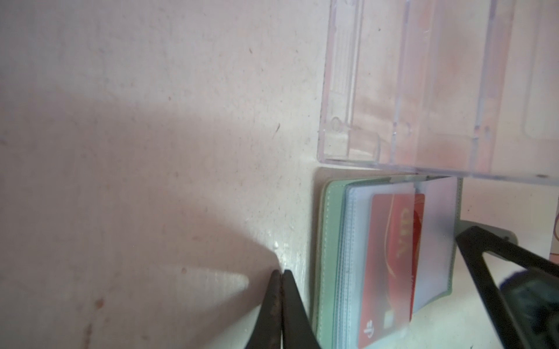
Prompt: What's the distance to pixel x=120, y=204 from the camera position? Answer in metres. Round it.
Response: It's about 0.07 metres away.

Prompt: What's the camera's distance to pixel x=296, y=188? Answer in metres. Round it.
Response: Roughly 0.10 metres.

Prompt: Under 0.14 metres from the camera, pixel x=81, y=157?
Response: yes

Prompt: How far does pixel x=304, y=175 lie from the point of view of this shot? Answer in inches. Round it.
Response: About 4 inches from the camera.

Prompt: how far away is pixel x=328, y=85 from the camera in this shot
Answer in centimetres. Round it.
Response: Maybe 10 centimetres.

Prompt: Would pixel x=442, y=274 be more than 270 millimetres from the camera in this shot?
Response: no

